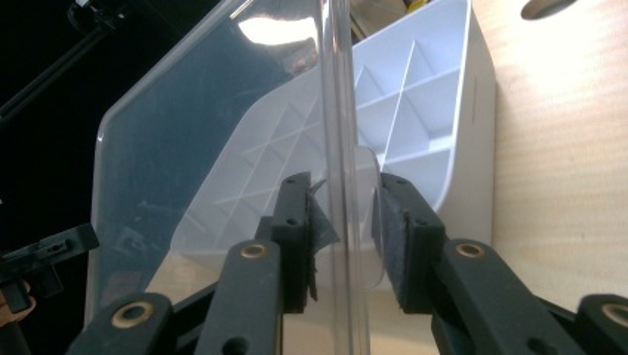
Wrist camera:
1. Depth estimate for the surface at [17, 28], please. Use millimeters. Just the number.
1016
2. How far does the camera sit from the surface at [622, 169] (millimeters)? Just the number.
183
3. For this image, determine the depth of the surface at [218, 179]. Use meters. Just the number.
0.219
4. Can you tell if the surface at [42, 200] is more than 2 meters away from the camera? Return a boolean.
False
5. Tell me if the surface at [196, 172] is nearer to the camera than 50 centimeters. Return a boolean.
True
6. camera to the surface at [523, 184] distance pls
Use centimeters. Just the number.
21.4
